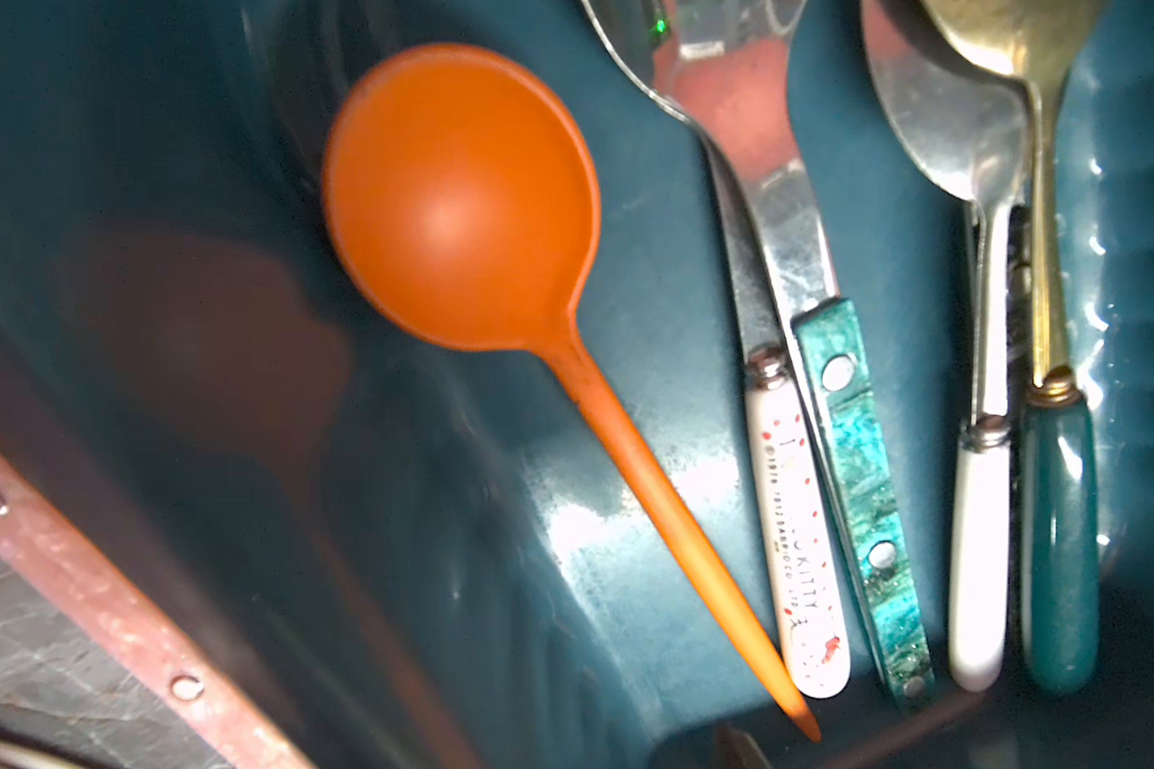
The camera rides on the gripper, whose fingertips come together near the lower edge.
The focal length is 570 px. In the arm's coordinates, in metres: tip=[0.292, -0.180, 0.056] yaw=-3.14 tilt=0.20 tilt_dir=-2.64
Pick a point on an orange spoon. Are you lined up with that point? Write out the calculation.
Orange spoon: at (459, 182)
Where the gripper would land: (568, 620)
Gap right in the image ≈ -0.016 m
Gap up in the image ≈ 0.084 m
Image right, in the arm's axes = (cos(yaw), sin(yaw)) = (cos(-3.14), sin(-3.14)) = (-1.000, -0.002)
Image up, in the arm's axes = (-sin(yaw), cos(yaw)) = (0.002, -1.000)
Move = gap right × image right + gap up × image up = -0.016 × (-1.000, -0.002) + 0.084 × (0.002, -1.000) = (0.016, -0.084) m
Goal = tip + move = (0.292, -0.180) + (0.016, -0.084) = (0.308, -0.264) m
Length of the move = √(0.016² + (-0.084)²) = 0.086 m
Lined up (within 0.02 m)? 0.086 ≥ 0.02, so no
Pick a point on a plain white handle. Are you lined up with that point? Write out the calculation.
Plain white handle: at (978, 605)
Where the gripper would land: (568, 620)
Gap right in the image ≈ 0.099 m
Gap up in the image ≈ -0.003 m
Image right, in the arm's axes = (cos(yaw), sin(yaw)) = (cos(-3.14), sin(-3.14)) = (-1.000, -0.002)
Image up, in the arm's axes = (-sin(yaw), cos(yaw)) = (0.002, -1.000)
Move = gap right × image right + gap up × image up = 0.099 × (-1.000, -0.002) + (-0.003) × (0.002, -1.000) = (-0.099, 0.003) m
Goal = tip + move = (0.292, -0.180) + (-0.099, 0.003) = (0.193, -0.177) m
Length of the move = √((-0.099)² + 0.003²) = 0.099 m
Lined up (within 0.02 m)? 0.099 ≥ 0.02, so no
